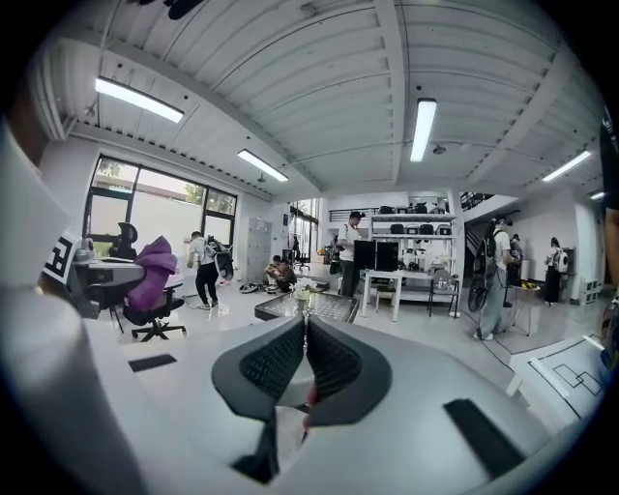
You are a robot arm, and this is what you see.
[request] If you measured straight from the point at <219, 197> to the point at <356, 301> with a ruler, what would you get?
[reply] A straight line from the point at <219, 197> to the point at <356, 301> would be 415 cm long.
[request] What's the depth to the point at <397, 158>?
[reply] The point at <397, 158> sits 214 cm from the camera.
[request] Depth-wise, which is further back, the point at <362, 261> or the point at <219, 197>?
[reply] Of the point at <362, 261> and the point at <219, 197>, the camera is farther from the point at <219, 197>.
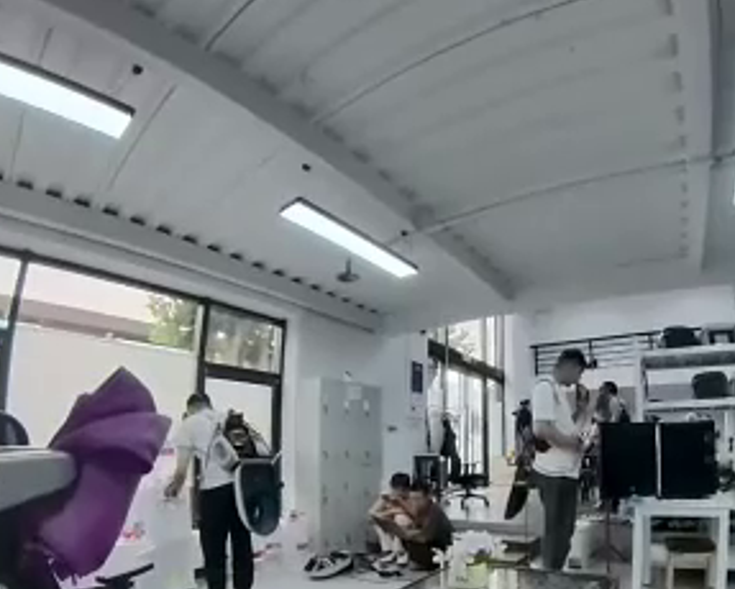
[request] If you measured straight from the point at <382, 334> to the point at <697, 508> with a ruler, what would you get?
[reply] A straight line from the point at <382, 334> to the point at <697, 508> would be 415 cm long.
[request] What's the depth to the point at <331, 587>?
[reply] The point at <331, 587> sits 252 cm from the camera.
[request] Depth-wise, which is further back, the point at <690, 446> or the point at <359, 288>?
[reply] Of the point at <690, 446> and the point at <359, 288>, the camera is farther from the point at <359, 288>.
